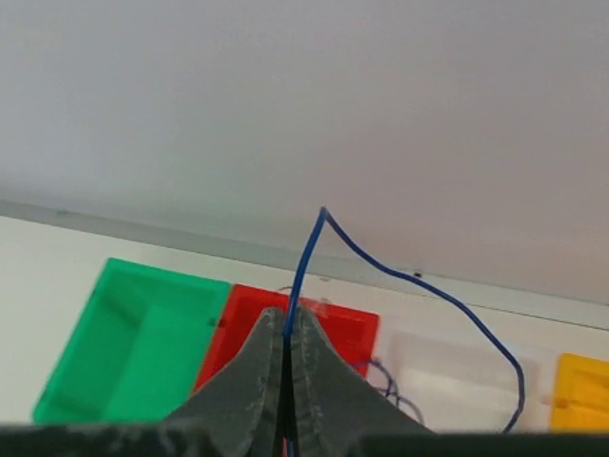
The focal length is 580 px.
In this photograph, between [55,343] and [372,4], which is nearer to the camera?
[372,4]

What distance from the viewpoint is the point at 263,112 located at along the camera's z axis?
0.40m

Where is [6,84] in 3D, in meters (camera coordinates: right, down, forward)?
(-0.241, -0.116, 0.467)

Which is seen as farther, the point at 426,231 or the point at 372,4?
the point at 426,231

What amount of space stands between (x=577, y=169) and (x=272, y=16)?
0.672 ft

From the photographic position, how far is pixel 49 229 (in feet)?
2.09

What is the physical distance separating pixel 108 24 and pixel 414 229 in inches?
10.76

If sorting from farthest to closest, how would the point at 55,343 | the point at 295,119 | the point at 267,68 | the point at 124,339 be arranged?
the point at 55,343
the point at 124,339
the point at 295,119
the point at 267,68

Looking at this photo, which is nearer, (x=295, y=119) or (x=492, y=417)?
(x=295, y=119)

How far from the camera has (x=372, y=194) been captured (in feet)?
1.49

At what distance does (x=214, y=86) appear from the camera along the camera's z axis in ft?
1.30

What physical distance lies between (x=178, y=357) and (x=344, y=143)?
25.6cm

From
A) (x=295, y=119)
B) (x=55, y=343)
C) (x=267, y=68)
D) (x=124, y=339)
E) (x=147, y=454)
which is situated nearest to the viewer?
(x=147, y=454)

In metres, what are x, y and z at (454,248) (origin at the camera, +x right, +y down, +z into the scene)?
(0.124, 0.017, 0.484)

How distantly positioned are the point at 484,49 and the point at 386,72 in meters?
0.06

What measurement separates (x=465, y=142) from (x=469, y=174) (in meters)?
0.03

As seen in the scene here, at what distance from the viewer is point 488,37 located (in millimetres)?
297

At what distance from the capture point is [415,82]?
340 millimetres

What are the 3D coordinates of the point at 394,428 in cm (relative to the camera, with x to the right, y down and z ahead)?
(1.2, 2.6, 7.5)

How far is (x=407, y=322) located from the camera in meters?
0.50

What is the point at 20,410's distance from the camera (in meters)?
0.53

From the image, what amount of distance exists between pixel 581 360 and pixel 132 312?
371 mm

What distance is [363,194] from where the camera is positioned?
18.01 inches
